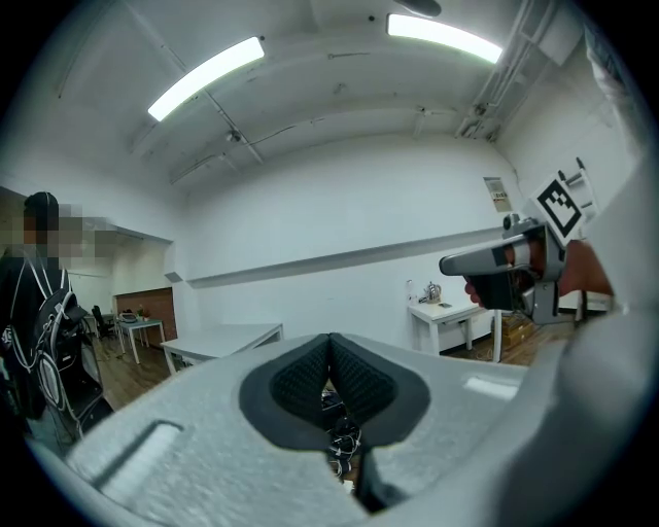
farther from viewpoint point [214, 272] vs point [473, 288]: Point [214, 272].
closer one (point [410, 324], point [269, 288]): Point [410, 324].
measured depth of point [257, 271]: 6.6 feet.
point [426, 335] observed depth: 5.3 feet.
